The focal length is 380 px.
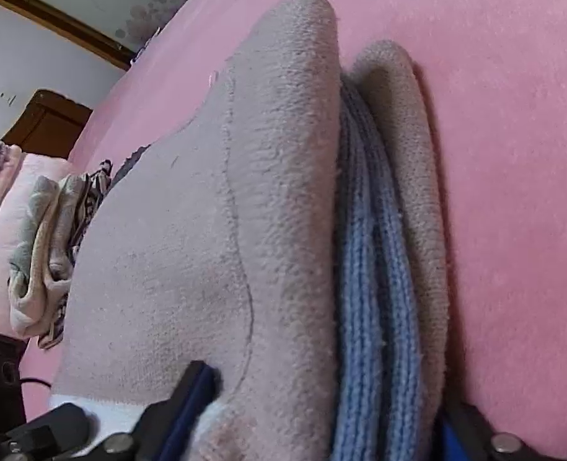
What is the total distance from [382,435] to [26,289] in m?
0.529

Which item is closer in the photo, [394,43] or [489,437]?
[489,437]

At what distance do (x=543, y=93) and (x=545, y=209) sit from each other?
0.124 ft

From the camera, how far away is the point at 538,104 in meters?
0.086

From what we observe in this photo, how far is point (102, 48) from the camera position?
83.73 inches

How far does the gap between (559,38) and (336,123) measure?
80 millimetres

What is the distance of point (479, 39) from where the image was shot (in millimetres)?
111

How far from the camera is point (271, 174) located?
9.5 cm

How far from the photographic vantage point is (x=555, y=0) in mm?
89

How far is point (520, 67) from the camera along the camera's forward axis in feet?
0.309

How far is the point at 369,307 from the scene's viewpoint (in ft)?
0.276

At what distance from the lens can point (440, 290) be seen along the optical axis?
0.088 m

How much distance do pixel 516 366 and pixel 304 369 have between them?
0.158ft

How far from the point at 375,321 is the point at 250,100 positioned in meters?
0.072

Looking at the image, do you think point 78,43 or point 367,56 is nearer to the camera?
point 367,56

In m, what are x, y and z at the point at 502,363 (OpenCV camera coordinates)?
(0.049, 0.029, 0.072)

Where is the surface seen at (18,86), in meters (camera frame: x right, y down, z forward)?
(-1.526, -0.865, 1.684)

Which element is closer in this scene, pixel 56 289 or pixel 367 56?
pixel 367 56

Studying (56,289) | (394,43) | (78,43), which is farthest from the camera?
(78,43)

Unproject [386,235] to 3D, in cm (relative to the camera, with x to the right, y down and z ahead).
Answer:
(2.6, 0.1, 9.4)

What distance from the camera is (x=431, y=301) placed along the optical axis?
0.087 metres

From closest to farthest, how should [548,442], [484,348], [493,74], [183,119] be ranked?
[548,442], [484,348], [493,74], [183,119]

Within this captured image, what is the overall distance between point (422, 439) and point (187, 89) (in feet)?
1.364
